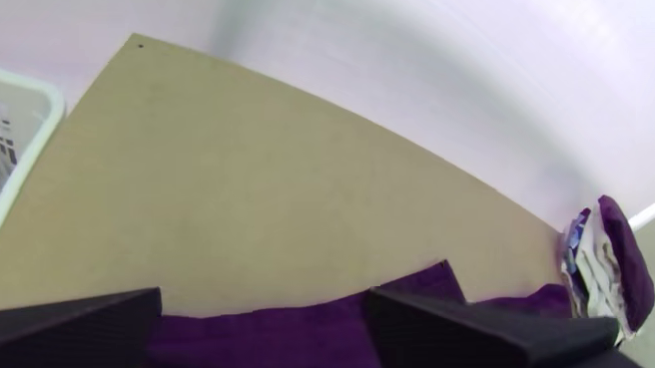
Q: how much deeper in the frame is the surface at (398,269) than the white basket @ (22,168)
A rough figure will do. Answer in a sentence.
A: Depth difference is 15 centimeters.
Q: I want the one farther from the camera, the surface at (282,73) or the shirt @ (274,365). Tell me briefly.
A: the surface at (282,73)
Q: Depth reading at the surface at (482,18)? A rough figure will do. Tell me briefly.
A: Somewhere near 46 centimeters.
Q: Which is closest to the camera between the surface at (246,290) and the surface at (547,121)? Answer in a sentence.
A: The surface at (246,290) is closest.
